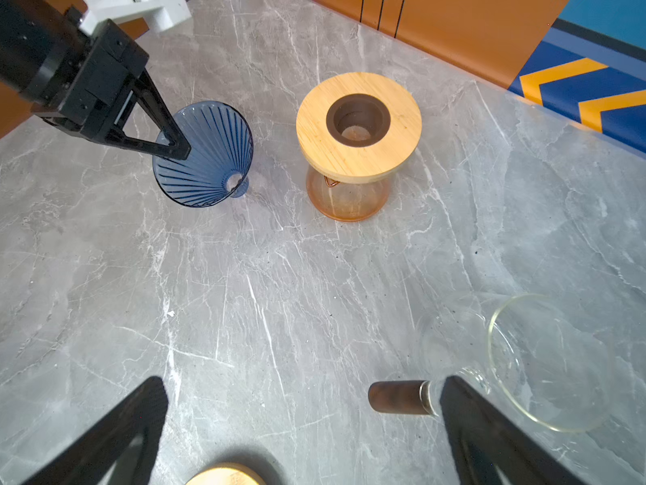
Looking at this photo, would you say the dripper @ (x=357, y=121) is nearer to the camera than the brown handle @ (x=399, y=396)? No
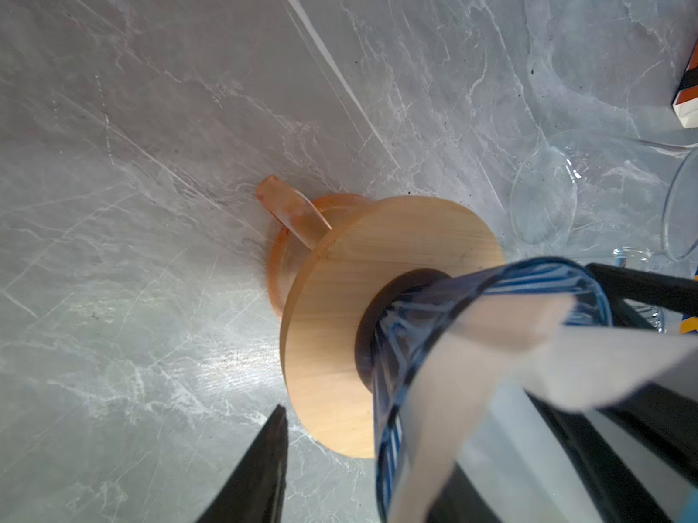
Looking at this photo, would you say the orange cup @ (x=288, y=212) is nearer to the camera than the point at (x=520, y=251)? Yes
